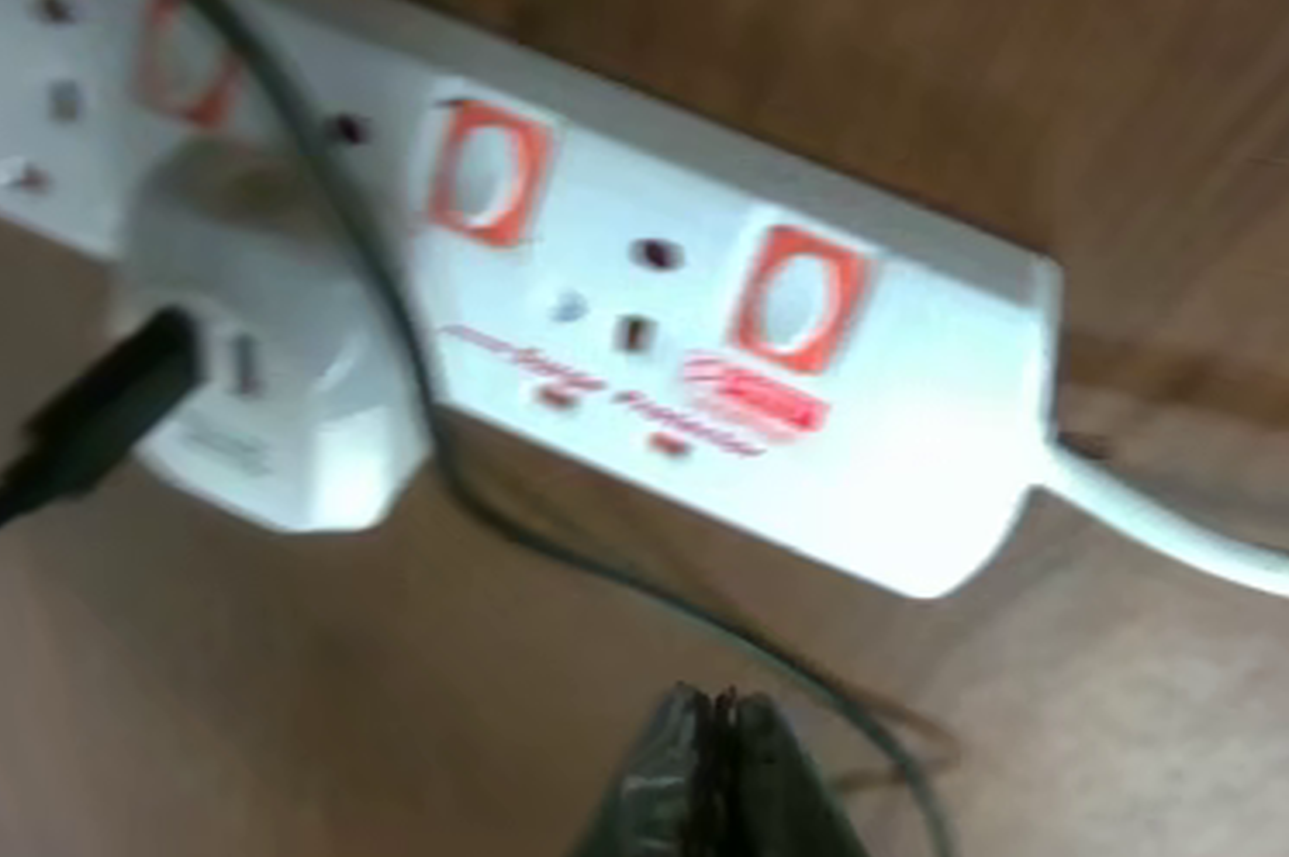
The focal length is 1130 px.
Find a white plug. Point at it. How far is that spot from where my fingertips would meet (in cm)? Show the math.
Where the fingertips would meet: at (727, 743), depth ≈ 9.5 cm
White plug: at (292, 440), depth ≈ 18.1 cm
Ahead = object depth − fingertip depth = 18.1 − 9.5 = 8.6 cm
Right of the fingertips ≈ -7.1 cm
Down from the fingertips ≈ -1.7 cm
Total distance = √(ahead² + right² + down²) = √(8.6² + (-7.1)² + (-1.7)²) = 11.3 cm
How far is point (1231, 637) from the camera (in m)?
0.228
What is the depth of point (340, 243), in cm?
16.6
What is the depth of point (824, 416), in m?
0.189
